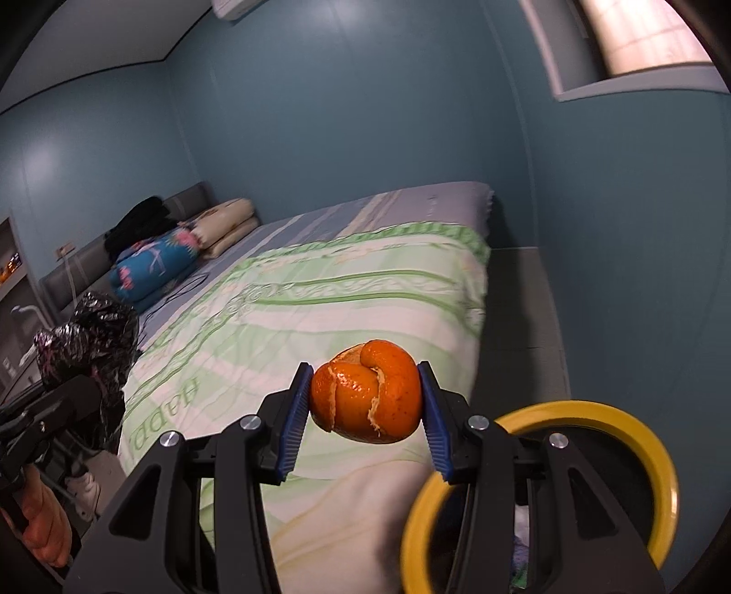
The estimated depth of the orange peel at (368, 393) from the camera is nine centimetres.
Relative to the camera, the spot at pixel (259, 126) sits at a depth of one hundred seventy-two centimetres.
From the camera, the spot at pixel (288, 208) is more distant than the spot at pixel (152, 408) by one hundred sixty-one centimetres.
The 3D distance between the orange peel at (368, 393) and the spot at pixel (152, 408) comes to sixty-five centimetres.
